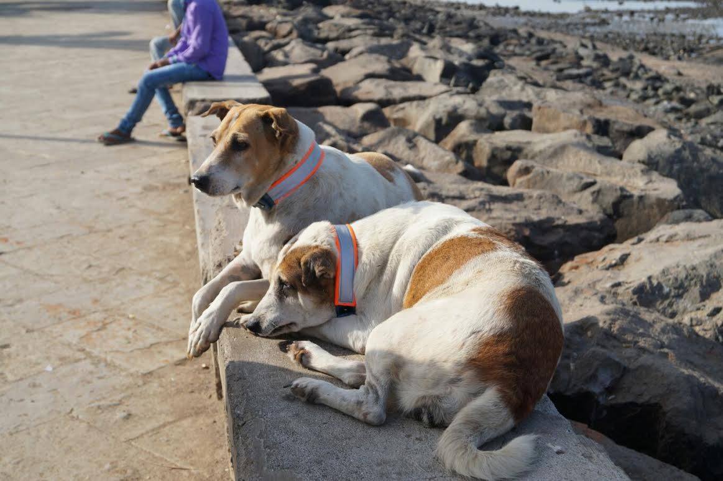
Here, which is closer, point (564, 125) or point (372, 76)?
point (564, 125)

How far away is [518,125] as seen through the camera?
29.4 feet

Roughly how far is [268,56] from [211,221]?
26.0 ft

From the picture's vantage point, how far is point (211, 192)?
3.79m

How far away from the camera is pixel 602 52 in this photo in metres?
18.2

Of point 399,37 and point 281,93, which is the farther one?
point 399,37

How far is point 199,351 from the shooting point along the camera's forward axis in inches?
138

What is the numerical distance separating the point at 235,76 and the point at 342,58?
423 cm

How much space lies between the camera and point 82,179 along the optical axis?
7453 millimetres

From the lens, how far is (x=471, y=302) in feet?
9.30

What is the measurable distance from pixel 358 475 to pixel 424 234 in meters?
1.24

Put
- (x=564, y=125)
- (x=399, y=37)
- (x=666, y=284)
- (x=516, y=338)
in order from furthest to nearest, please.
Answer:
(x=399, y=37) → (x=564, y=125) → (x=666, y=284) → (x=516, y=338)

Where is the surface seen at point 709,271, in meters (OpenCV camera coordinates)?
(2.10, 0.19, 4.46)

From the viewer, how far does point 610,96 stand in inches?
498

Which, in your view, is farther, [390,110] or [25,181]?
[390,110]

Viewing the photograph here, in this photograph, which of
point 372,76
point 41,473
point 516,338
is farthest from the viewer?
point 372,76

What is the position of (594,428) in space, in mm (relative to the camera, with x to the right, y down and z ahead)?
(1198, 967, 3807)

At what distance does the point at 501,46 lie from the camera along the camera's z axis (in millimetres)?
19000

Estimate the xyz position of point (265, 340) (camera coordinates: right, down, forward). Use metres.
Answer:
(-0.45, 0.47, 3.46)

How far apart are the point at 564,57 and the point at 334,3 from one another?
285 inches

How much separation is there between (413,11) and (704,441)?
22413 mm

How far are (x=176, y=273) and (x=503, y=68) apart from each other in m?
10.3

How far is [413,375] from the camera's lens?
2.77 meters
